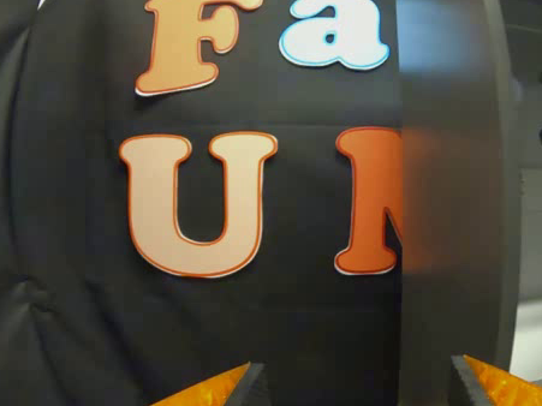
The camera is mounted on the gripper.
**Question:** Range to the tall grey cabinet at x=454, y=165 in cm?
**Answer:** Its depth is about 35 centimetres.

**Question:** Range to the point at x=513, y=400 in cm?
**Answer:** Its depth is about 9 centimetres.

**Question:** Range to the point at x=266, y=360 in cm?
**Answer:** Its depth is about 73 centimetres.

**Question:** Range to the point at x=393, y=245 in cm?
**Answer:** Its depth is about 68 centimetres.

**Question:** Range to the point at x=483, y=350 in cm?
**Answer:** Its depth is about 27 centimetres.

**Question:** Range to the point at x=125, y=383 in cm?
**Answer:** Its depth is about 78 centimetres.

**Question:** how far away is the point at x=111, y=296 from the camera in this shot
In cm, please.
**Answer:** Around 77 centimetres.

